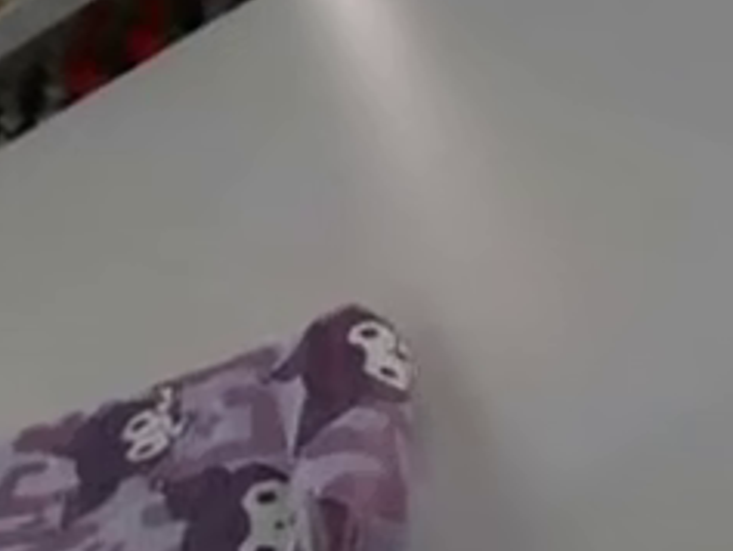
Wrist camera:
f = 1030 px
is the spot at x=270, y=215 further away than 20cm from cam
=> yes
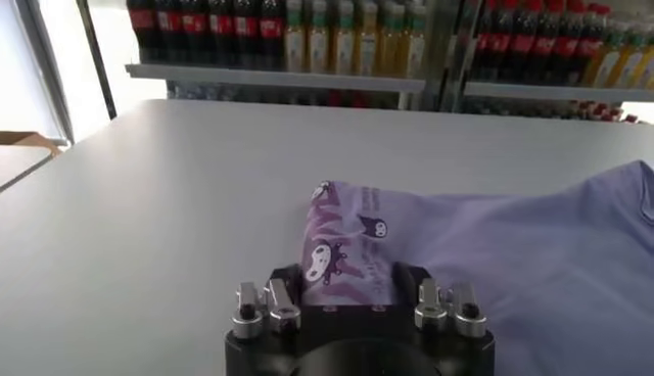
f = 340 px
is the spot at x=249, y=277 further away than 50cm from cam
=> no
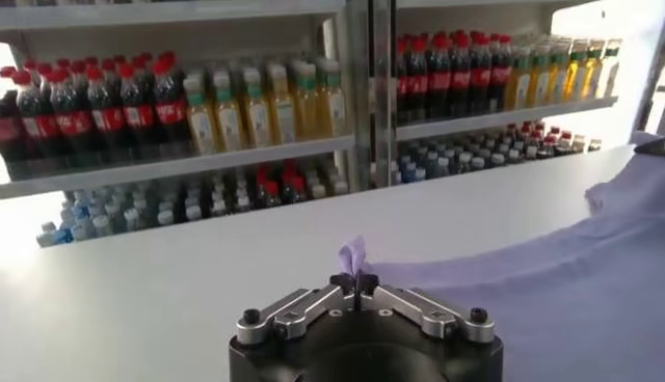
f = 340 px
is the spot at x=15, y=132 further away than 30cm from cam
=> yes
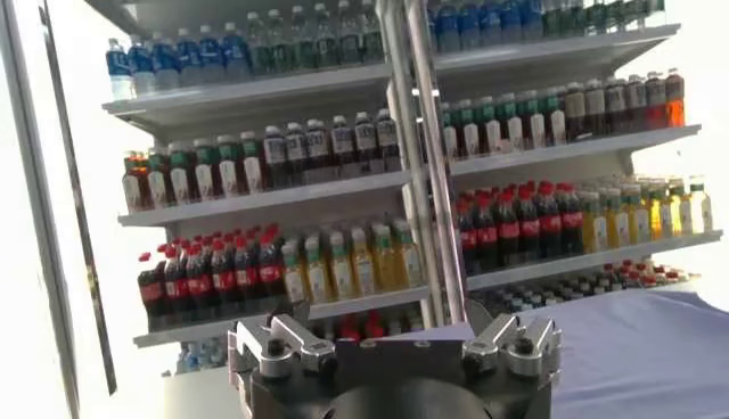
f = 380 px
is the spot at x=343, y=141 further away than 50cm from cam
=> yes
